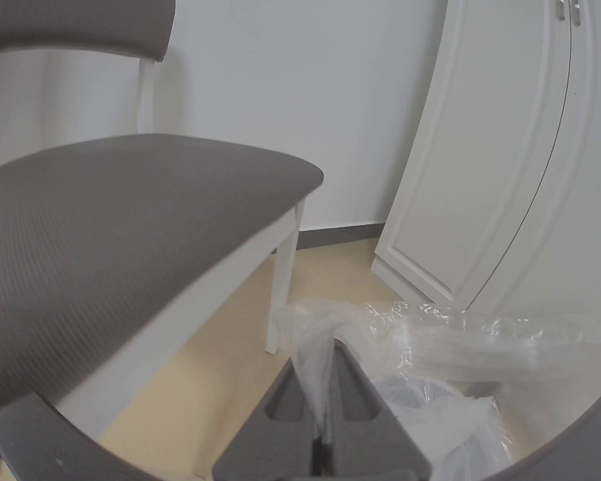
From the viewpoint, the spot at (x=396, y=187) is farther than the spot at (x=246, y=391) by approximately fifty-eight centimetres.
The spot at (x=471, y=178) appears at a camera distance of forty-four centimetres.
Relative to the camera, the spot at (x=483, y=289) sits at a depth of forty-five centimetres.
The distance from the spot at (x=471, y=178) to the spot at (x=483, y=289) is thirty-one centimetres.
